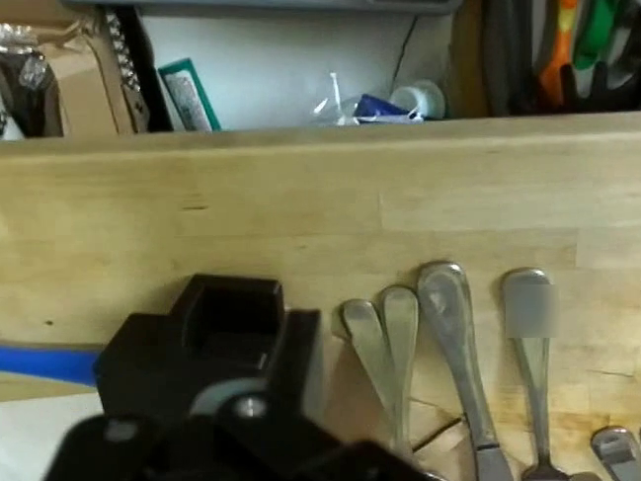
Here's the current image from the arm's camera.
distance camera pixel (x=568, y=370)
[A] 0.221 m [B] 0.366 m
[B] 0.366 m

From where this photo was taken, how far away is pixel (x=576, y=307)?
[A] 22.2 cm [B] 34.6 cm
[B] 34.6 cm

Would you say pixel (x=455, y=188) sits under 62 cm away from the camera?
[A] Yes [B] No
[A] Yes

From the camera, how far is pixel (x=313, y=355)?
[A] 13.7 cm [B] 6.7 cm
[A] 13.7 cm

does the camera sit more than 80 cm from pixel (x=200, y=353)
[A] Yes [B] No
[B] No

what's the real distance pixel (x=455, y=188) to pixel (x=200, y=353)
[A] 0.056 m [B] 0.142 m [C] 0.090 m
[B] 0.142 m

